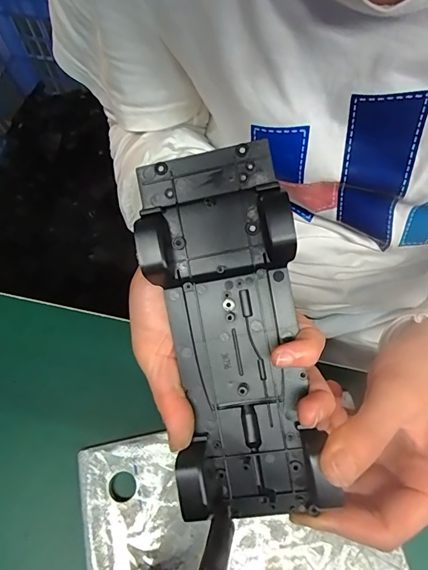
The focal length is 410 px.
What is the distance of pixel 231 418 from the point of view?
0.221m

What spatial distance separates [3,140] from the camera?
113.0 cm

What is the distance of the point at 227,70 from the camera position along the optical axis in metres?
0.243

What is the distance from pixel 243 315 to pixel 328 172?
128 millimetres

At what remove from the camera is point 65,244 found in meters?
1.118

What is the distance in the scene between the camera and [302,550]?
25.7cm

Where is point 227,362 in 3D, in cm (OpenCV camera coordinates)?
(0.7, 4.2, 22.1)

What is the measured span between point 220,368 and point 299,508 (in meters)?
0.083

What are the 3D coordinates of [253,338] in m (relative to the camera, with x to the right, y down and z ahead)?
(0.021, 0.029, 0.218)

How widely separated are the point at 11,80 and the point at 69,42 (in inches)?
37.68

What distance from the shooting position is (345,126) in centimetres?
25.7

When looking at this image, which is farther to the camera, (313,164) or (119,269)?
(119,269)

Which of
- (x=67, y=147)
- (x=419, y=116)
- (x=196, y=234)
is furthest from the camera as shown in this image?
(x=67, y=147)

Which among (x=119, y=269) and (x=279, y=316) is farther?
(x=119, y=269)

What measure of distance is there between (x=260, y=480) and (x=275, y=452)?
17mm

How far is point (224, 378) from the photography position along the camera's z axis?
221mm

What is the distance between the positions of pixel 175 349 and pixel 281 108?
0.529 feet

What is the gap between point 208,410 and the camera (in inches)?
8.77

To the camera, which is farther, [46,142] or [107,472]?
[46,142]

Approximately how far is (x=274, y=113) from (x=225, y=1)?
66 millimetres

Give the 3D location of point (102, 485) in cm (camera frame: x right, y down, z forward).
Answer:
(-7.5, 13.4, 27.1)

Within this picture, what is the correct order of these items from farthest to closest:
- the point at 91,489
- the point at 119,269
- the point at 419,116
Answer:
the point at 119,269 > the point at 91,489 > the point at 419,116

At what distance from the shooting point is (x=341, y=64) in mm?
231
